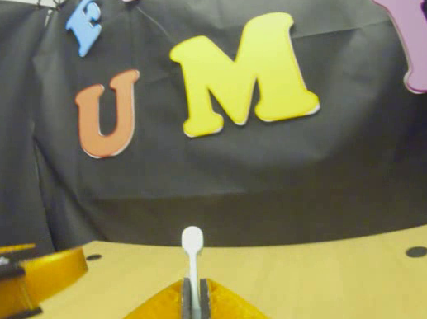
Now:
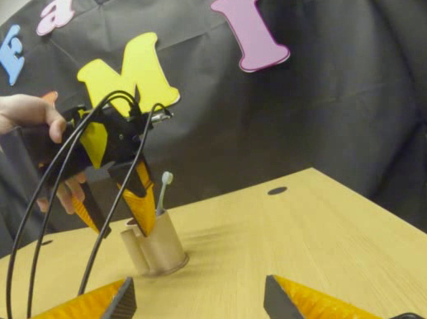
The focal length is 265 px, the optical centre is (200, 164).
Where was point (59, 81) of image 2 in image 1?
[143, 57]
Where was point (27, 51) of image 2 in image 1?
[106, 19]
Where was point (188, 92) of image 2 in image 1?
[331, 103]
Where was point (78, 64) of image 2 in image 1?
[172, 39]
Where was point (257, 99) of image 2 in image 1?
[412, 131]
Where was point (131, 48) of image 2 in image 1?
[254, 28]
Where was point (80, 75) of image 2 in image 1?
[174, 53]
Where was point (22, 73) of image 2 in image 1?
[97, 44]
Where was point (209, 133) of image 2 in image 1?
[351, 164]
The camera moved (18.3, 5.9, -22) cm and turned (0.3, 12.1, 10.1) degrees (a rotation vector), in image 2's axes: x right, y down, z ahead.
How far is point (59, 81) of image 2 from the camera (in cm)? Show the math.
Match in image 1: (143, 57)
Lens distortion: too large to triangulate
Depth ≈ 94.3 cm
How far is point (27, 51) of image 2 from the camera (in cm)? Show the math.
Match in image 1: (106, 19)
Lens distortion: too large to triangulate
Depth ≈ 100.3 cm
